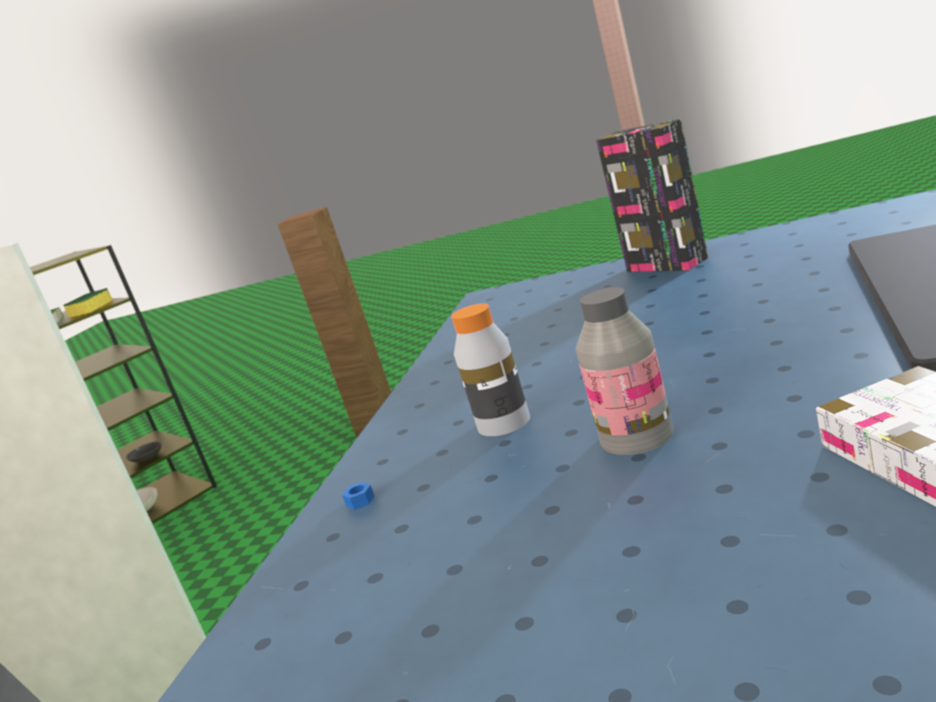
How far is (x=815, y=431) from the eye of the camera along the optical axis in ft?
1.623

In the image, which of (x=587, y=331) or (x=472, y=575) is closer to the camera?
(x=472, y=575)

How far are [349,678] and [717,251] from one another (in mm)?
686

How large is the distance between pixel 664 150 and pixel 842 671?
24.74 inches

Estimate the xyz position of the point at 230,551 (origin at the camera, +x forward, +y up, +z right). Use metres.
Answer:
(1.966, -0.495, -0.588)

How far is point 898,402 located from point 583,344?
7.37 inches

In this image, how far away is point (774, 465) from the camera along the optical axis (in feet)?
1.551

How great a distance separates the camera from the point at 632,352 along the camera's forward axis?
1.679ft

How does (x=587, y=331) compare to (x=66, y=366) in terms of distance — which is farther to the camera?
(x=66, y=366)

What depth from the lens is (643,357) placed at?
516 mm

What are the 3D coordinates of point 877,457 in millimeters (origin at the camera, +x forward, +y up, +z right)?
(427, -57, 220)

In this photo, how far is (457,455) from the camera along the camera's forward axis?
61.3 cm

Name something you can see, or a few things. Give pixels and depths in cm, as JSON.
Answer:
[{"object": "box", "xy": [654, 197], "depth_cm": 87.8}, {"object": "nut", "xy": [358, 495], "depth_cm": 57.4}]

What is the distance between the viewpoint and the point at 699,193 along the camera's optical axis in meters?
4.282

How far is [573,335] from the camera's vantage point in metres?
0.793

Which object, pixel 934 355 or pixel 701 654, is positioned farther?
pixel 934 355

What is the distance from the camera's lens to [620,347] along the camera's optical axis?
0.511 meters

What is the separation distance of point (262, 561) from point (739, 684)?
1.691 metres
